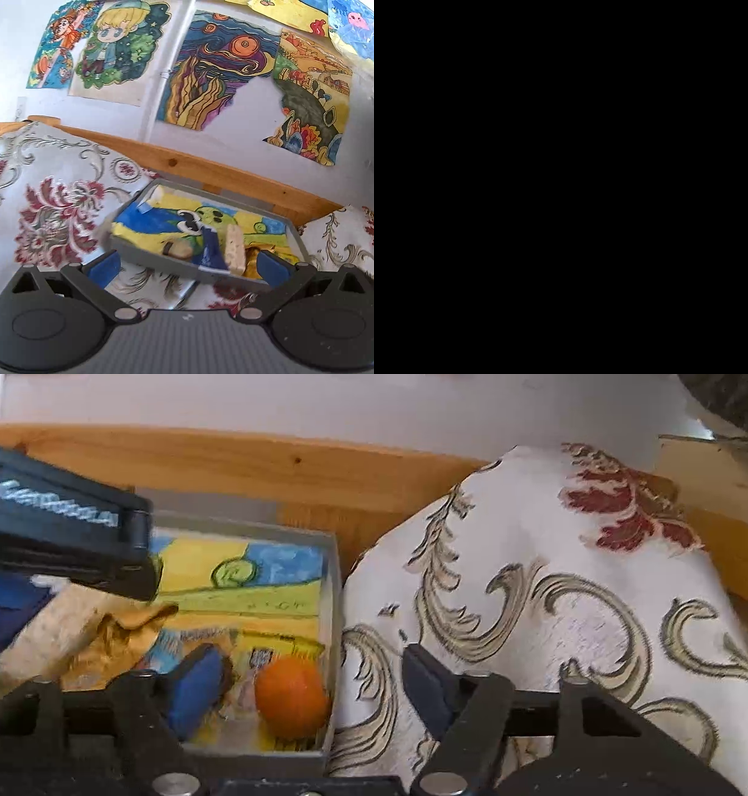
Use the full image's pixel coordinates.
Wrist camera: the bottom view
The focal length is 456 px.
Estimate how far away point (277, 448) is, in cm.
38.7
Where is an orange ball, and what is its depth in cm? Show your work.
Location: (292, 698)
Endpoints: (256, 709), (324, 687)
Span in pixels = √((324 - 256)² + (709 - 687)²) = 71 px
Real span ≈ 3.1 cm
Depth = focal length · real span / span in pixels = 456 · 3.1 / 71 = 19.9 cm
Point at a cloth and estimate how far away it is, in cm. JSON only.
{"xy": [549, 610], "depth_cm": 17.9}
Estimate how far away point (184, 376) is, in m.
0.441
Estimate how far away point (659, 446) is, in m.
0.394
